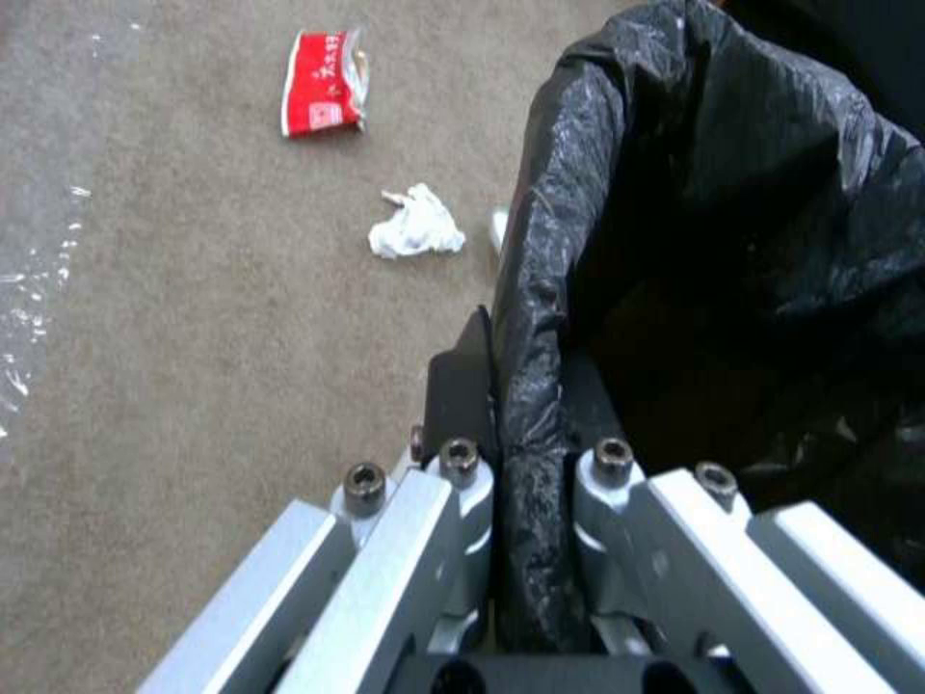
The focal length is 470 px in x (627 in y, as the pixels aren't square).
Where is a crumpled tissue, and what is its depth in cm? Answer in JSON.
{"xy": [416, 224], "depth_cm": 54.8}
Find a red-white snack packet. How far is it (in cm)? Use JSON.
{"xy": [323, 83], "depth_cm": 57.6}
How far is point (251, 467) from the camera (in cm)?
38.5
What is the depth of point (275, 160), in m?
0.533
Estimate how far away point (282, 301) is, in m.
0.461
